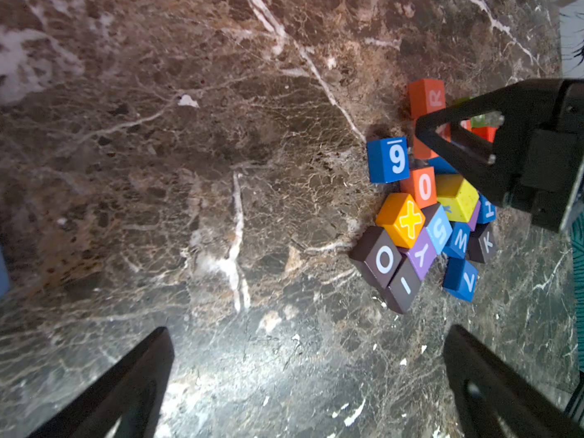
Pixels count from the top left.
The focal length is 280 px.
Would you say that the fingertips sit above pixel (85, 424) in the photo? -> Yes.
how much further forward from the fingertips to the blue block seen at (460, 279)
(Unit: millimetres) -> ~130 millimetres.
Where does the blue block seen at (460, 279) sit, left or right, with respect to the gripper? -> Right.
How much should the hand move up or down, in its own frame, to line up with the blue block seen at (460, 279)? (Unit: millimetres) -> Down by 102 millimetres.
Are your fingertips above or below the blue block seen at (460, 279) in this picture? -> Below.
